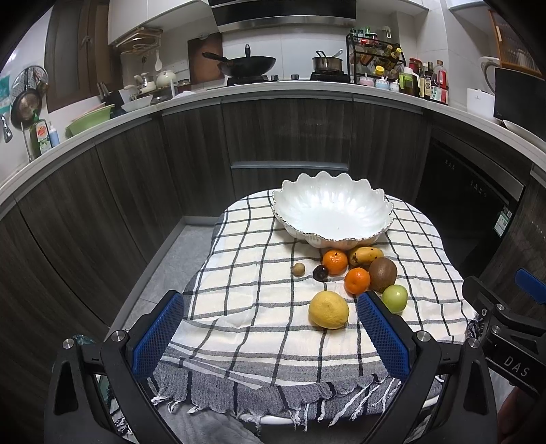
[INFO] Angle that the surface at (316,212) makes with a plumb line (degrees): 88
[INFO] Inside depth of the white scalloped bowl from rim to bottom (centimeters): 6.1
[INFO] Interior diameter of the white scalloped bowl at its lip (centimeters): 27.1
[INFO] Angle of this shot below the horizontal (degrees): 35
